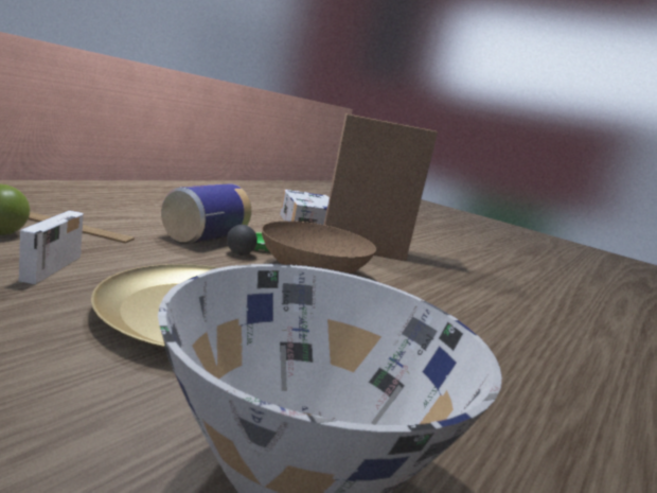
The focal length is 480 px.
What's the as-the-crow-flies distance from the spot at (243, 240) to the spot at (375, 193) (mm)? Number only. 226
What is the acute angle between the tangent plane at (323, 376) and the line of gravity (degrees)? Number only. 29
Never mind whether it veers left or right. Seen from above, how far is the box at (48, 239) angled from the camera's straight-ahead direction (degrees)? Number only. 4
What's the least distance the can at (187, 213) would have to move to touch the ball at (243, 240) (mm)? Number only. 17
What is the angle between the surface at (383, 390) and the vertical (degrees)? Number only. 28
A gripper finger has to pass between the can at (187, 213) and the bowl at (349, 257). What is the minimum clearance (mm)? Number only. 57
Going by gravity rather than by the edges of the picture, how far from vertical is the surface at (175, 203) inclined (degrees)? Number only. 0
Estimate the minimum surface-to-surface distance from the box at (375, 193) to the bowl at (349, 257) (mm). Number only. 61
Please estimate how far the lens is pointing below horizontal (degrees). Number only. 15
